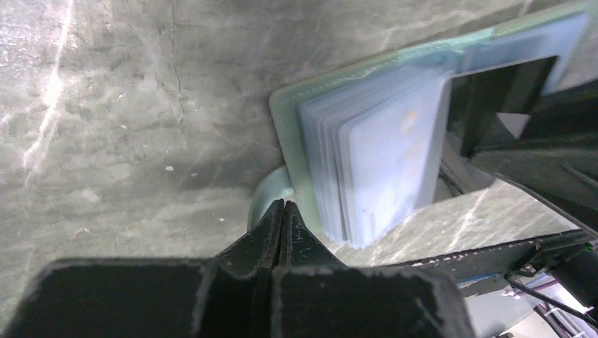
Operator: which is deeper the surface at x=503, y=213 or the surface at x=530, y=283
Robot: the surface at x=530, y=283
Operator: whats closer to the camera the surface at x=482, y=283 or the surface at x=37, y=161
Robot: the surface at x=37, y=161
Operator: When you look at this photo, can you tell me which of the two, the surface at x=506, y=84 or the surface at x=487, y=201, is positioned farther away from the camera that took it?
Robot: the surface at x=487, y=201
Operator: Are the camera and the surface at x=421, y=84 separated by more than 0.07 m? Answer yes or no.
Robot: yes
